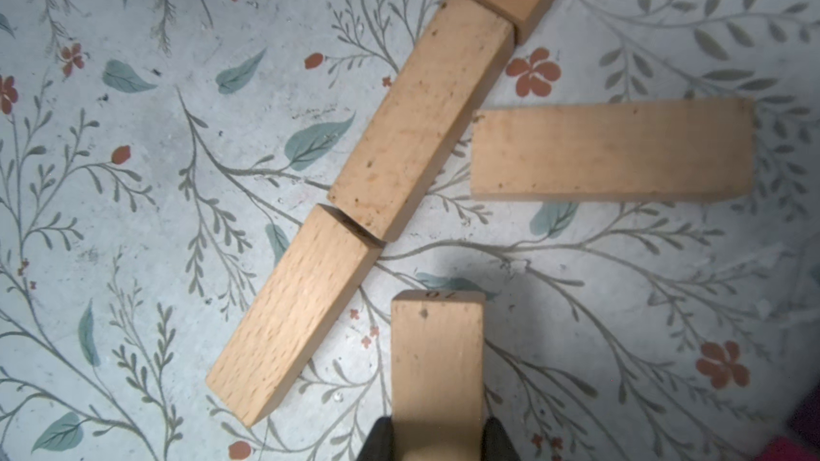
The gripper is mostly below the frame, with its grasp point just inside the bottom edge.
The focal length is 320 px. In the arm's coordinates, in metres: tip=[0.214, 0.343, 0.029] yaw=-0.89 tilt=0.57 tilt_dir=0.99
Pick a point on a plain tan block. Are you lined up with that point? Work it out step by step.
Plain tan block: at (437, 355)
Where the gripper would land: (443, 437)
Error right in the image ~ 0.001 m
Error up in the image ~ 0.025 m
Image right, in the arm's axes = (cos(yaw), sin(yaw)) = (cos(-0.89), sin(-0.89)) = (0.629, -0.777)
Image up, in the arm's axes = (-sin(yaw), cos(yaw)) = (0.777, 0.629)
Move = error right * image right + error up * image up = 0.001 * (0.629, -0.777) + 0.025 * (0.777, 0.629) = (0.020, 0.015) m
Target = tip + move = (0.214, 0.343) + (0.020, 0.015) = (0.234, 0.358) m
Length of the move = sqrt(0.020**2 + 0.015**2) = 0.025 m
Lined up (within 0.02 m)? 0.025 >= 0.02, so no
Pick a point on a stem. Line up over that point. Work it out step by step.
Stem: at (445, 248)
Where the gripper would land: (443, 437)
Error right in the image ~ -0.003 m
Error up in the image ~ 0.054 m
Image right, in the arm's axes = (cos(yaw), sin(yaw)) = (cos(-0.89), sin(-0.89)) = (0.629, -0.777)
Image up, in the arm's axes = (-sin(yaw), cos(yaw)) = (0.777, 0.629)
Move = error right * image right + error up * image up = -0.003 * (0.629, -0.777) + 0.054 * (0.777, 0.629) = (0.040, 0.036) m
Target = tip + move = (0.214, 0.343) + (0.040, 0.036) = (0.254, 0.379) m
Length of the move = sqrt(0.040**2 + 0.036**2) = 0.054 m
Already lined up (within 0.02 m)? 0.054 >= 0.02, so no
